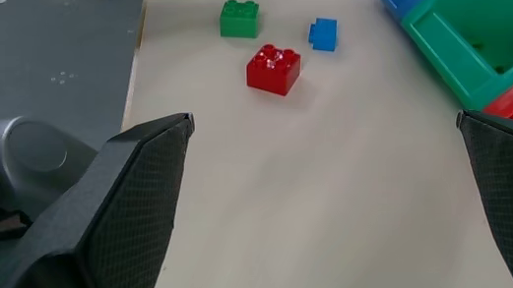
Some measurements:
- required jaw opening for the blue block at <322, 33> (centimeters): 2.3
- the red block at <274, 68> camera depth (centimeters): 27.2
- width (the red block at <274, 68>) (centimeters): 3.6
- the blue block at <322, 33> depth (centimeters): 32.8
